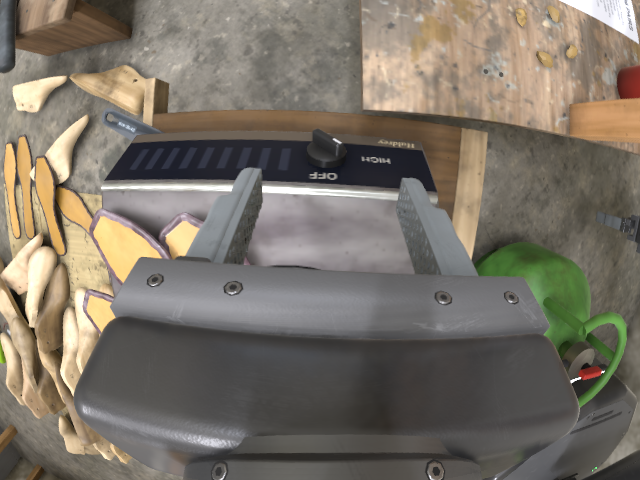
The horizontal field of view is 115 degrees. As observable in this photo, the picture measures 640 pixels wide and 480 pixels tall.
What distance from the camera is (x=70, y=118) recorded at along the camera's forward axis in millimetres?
510

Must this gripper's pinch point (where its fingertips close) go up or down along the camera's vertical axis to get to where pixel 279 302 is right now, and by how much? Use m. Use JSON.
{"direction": "down", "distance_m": 0.040}

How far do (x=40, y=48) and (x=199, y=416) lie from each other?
80.5 centimetres

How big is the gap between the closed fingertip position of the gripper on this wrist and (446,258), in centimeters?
7.6

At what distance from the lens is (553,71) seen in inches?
10.61

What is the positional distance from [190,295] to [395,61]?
299 millimetres

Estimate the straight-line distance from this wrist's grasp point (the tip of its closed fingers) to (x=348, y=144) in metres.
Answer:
0.175

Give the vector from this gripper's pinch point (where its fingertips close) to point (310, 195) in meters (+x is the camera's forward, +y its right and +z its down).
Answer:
(0.111, -0.014, -0.012)

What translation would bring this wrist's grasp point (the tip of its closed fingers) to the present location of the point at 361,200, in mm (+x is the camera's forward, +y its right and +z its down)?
(112, 30, -8)

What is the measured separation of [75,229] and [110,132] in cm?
23.9

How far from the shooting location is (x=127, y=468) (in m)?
0.823

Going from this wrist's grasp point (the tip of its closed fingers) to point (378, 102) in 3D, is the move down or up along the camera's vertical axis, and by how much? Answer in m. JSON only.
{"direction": "up", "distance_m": 0.108}

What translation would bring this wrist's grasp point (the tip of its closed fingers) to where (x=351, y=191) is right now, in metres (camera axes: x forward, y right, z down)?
(0.109, 0.021, -0.015)

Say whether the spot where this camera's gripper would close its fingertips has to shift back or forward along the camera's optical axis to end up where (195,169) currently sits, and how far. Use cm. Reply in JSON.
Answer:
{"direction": "forward", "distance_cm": 12.2}

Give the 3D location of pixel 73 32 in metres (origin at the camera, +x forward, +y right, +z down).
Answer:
(0.375, -0.457, -0.385)

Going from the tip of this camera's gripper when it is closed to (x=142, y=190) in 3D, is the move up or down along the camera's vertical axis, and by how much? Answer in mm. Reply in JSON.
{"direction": "up", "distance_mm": 21}

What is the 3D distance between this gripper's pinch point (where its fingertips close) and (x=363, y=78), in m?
0.181

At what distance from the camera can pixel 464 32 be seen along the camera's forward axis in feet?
0.865

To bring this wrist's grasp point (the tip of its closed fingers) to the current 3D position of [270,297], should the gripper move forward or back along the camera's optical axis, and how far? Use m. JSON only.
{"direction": "back", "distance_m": 0.091}

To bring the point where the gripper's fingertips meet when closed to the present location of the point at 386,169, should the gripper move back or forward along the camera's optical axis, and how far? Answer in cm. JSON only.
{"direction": "forward", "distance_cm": 13.3}
